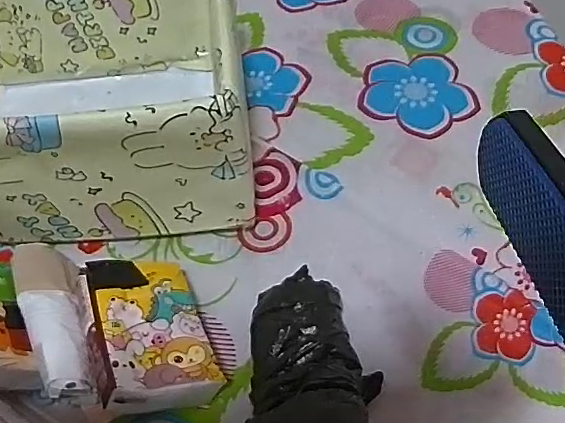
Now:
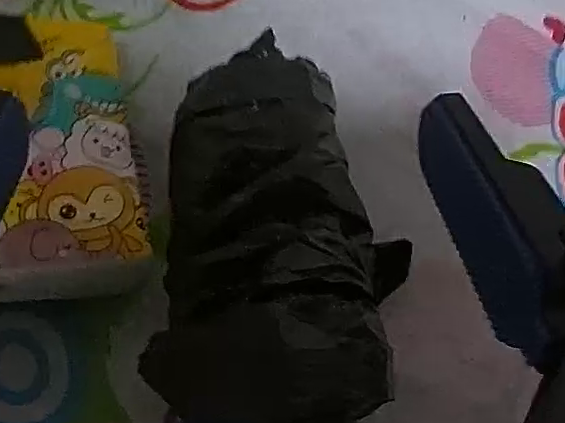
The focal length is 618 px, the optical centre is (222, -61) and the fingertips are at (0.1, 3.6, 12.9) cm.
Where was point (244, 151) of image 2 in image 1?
[293, 329]
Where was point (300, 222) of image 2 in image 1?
[323, 362]
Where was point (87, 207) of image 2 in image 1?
[187, 356]
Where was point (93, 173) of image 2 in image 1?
[187, 340]
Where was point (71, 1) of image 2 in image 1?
[178, 244]
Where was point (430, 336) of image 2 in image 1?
out of view
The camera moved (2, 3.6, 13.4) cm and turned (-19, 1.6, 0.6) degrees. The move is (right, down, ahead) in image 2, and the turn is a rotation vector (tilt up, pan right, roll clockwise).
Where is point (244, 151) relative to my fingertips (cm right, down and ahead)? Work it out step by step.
Match in image 1: (293, 329)
Lens distortion: too large to triangulate
Estimated depth ≈ 12.8 cm
Right of the camera ≈ 0.5 cm
Down from the camera ≈ 4.6 cm
Offset = (right, down, depth) - fingertips = (0.5, 4.6, 12.8) - (0.1, 3.6, 12.9) = (0.4, 1.0, -0.1) cm
Between the fingers? yes
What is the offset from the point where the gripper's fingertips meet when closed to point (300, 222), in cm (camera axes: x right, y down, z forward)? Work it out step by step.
Match in image 1: (323, 362)
Lens distortion: too large to triangulate
Estimated depth ≈ 11.5 cm
Right of the camera ≈ 1.6 cm
Down from the camera ≈ 5.7 cm
Offset = (right, down, depth) - fingertips = (1.6, 5.7, 11.5) - (0.1, 3.6, 12.9) = (1.5, 2.1, -1.4) cm
Between the fingers? maybe
